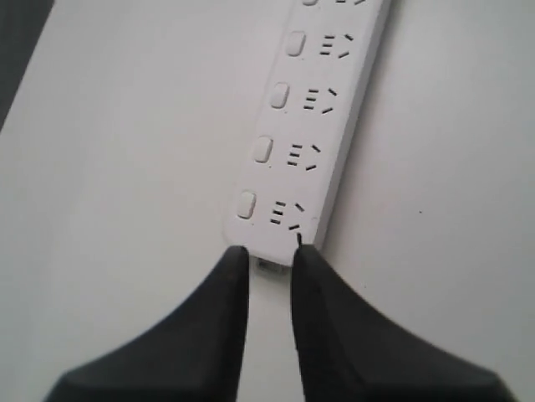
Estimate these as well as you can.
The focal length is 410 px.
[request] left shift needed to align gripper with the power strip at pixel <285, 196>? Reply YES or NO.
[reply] NO
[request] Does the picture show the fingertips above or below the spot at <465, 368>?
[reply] above
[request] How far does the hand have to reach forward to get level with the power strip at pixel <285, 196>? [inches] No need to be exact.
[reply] 6 in
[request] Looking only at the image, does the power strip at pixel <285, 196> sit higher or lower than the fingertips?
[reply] higher
